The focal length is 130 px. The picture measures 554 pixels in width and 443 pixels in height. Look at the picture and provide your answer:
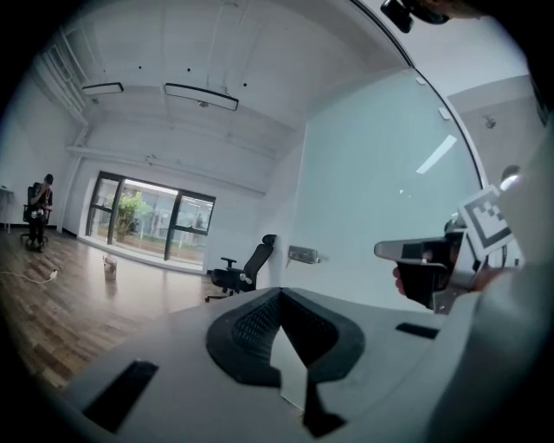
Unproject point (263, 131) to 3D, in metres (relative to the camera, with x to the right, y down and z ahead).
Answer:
(-0.318, -1.989, 2.493)

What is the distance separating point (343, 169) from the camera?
0.60 meters

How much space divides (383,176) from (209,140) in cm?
340.4

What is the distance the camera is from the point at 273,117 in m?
2.10

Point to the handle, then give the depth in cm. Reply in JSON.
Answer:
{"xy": [304, 253], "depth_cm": 63.9}

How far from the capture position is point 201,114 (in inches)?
80.50

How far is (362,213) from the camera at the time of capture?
51.0 centimetres

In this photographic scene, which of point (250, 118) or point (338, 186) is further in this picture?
point (250, 118)

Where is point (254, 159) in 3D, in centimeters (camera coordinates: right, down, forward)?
(-57.3, -154.6, 300.5)

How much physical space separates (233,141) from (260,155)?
75.7 cm

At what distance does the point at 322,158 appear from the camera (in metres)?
0.70

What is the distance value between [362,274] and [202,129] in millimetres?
3727

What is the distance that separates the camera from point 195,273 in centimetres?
252.2

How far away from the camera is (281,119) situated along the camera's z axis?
2.15 metres

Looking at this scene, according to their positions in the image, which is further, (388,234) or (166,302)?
(166,302)

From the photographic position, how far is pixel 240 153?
9.388 feet

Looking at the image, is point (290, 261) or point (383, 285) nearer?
point (383, 285)

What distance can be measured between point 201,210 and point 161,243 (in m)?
1.29
